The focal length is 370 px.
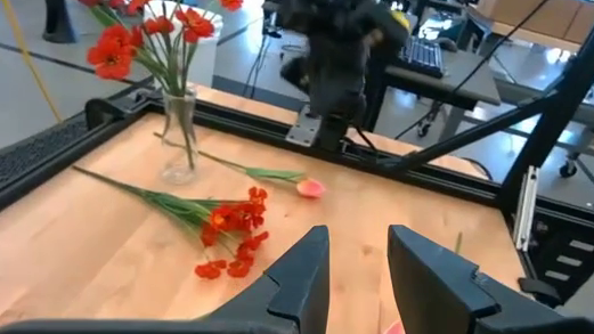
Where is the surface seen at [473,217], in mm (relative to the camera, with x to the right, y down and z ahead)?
(328, 93, 660)

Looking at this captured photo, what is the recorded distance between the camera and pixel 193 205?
512mm

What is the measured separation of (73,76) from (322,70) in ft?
9.893

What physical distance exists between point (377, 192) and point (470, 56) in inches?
45.54

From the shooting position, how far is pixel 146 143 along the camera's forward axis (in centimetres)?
67.2

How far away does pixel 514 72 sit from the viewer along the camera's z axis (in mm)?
2567

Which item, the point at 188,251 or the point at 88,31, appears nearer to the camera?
the point at 188,251

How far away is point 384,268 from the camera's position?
1.689ft

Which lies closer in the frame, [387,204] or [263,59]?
[387,204]

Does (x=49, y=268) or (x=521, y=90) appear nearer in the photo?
(x=49, y=268)

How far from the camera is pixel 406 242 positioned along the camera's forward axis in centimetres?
8.9

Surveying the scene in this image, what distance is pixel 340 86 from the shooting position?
1.487 ft

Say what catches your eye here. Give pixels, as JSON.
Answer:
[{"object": "clear glass vase", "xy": [178, 145]}]

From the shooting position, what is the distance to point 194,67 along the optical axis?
2495mm

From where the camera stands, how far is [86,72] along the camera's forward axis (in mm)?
2996

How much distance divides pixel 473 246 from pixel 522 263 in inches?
3.29

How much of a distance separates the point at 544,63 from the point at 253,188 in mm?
2848

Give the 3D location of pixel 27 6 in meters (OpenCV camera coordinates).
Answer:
(-2.652, -1.586, 3.887)
